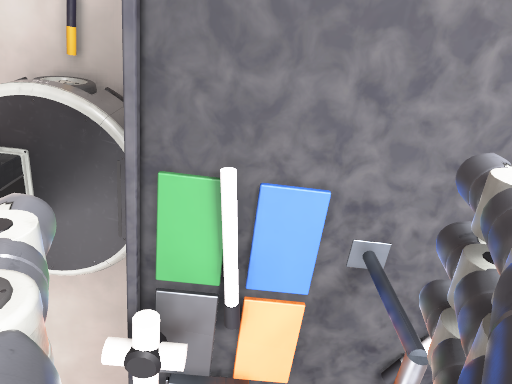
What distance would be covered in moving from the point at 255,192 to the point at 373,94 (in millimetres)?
201

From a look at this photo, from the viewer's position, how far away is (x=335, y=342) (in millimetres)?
647

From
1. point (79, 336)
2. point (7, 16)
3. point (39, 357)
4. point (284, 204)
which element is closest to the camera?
point (39, 357)

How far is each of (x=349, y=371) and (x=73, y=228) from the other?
2.819ft

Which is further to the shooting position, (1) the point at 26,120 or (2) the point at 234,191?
(1) the point at 26,120

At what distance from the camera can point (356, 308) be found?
61.6cm

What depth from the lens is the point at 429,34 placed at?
1.462 ft

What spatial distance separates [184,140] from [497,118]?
409 millimetres

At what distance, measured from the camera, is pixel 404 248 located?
22.39 inches

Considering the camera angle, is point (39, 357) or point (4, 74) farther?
point (4, 74)

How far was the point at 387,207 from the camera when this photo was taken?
0.540 metres

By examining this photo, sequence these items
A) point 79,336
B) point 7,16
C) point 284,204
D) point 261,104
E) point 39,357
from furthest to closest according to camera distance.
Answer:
point 79,336 > point 7,16 > point 284,204 > point 261,104 > point 39,357

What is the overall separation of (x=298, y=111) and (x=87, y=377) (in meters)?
1.786

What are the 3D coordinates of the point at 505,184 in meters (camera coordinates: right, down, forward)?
(0.076, -0.002, 0.115)

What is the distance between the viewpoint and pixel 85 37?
1139 millimetres

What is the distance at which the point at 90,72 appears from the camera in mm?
1181

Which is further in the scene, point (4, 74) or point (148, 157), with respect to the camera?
point (4, 74)

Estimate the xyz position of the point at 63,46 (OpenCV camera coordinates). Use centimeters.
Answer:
(-58.9, -44.5, 114.9)

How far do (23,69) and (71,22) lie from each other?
9.18 inches

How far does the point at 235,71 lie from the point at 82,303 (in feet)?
4.707

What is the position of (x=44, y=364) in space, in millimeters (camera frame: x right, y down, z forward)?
(-47, 38, 83)

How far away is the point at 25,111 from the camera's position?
96.9 centimetres

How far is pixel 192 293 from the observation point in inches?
23.36
